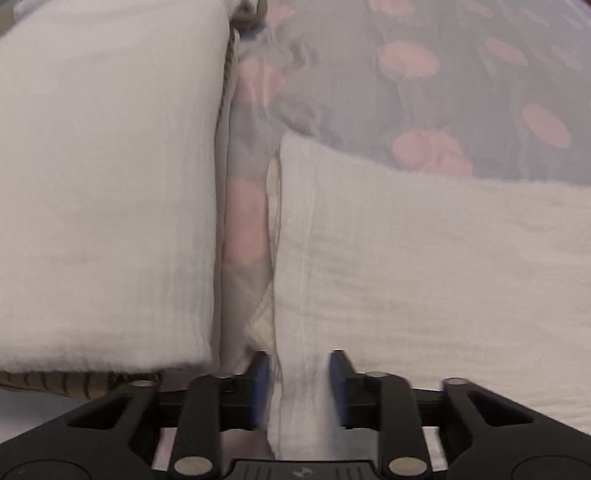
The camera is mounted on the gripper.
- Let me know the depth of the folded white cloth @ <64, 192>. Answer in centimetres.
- 12.1 cm.
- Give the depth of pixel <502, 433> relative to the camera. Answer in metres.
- 0.062 m.
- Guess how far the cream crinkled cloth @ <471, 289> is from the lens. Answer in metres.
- 0.192 m.
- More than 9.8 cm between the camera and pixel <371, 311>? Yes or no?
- Yes.
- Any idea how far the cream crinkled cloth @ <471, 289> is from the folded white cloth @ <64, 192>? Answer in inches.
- 8.1 in.
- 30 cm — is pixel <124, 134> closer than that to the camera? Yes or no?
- Yes.
